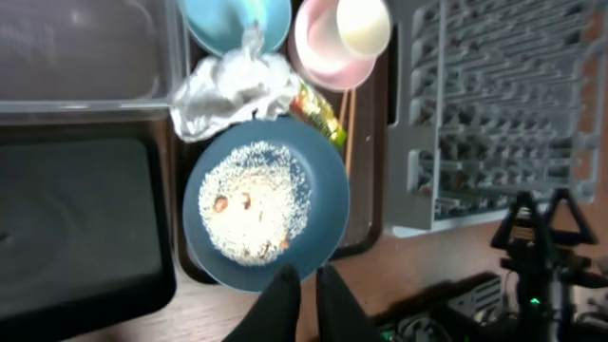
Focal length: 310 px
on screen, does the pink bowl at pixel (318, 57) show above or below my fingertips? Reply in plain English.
The pink bowl at pixel (318, 57) appears above the fingertips in the picture.
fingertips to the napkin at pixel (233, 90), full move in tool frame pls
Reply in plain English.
The move is 7.5 centimetres left, 0.7 centimetres up and 25.1 centimetres forward.
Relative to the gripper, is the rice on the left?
yes
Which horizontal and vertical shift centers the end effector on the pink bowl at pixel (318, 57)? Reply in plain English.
Move the gripper 1.5 centimetres right and 3.2 centimetres up.
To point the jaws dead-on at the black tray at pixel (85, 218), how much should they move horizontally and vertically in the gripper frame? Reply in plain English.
The in-plane displacement from the gripper axis to the black tray at pixel (85, 218) amounts to 21.9 centimetres left and 10.4 centimetres down.
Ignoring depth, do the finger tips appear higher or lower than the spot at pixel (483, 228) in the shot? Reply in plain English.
In the shot, the finger tips appear lower than the spot at pixel (483, 228).
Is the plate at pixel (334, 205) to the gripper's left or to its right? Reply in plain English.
Right.
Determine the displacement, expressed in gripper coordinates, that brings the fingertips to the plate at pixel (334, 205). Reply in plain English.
The TCP reaches the plate at pixel (334, 205) after a tool-frame translation of 3.8 centimetres right, 14.9 centimetres down and 27.8 centimetres forward.
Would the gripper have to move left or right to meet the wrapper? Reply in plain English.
I'm going with right.
